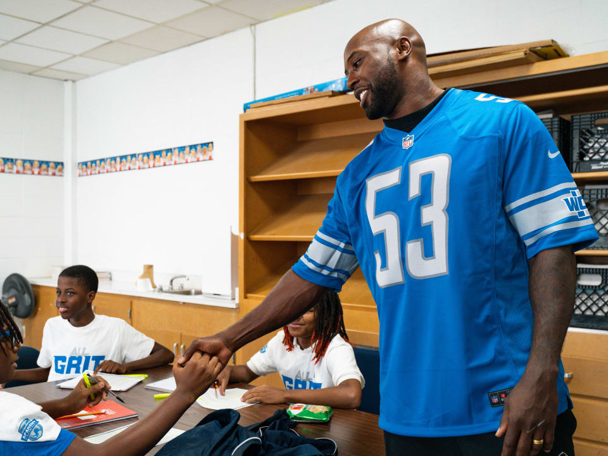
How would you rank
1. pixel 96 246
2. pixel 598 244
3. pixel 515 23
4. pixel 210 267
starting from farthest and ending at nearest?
pixel 96 246, pixel 210 267, pixel 515 23, pixel 598 244

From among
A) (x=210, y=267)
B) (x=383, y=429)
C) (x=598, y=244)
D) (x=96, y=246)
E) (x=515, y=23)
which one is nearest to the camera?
(x=383, y=429)

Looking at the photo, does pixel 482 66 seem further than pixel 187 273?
No

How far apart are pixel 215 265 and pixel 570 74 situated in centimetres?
298

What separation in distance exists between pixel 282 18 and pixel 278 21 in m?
0.04

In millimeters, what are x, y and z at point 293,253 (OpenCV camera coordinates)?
(-76, 180, 4015)

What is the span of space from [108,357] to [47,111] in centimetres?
419

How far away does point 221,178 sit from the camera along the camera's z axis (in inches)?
180

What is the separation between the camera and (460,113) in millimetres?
1064

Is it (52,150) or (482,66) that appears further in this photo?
(52,150)

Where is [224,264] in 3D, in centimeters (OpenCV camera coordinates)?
(-65, 30, 453)

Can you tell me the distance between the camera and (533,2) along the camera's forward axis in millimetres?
3084

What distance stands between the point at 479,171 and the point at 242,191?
280 centimetres

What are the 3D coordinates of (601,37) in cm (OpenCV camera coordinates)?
(151, -97, 288)

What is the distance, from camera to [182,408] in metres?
1.29

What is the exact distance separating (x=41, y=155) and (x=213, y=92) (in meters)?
2.37

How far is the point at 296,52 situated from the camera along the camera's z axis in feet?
13.5

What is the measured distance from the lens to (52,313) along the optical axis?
516 cm

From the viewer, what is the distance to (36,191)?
5.81 m

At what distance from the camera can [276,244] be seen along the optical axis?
3.94 meters

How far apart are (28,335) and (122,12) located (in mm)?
3302

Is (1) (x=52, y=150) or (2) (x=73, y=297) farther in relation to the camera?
(1) (x=52, y=150)

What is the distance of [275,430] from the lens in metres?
1.44
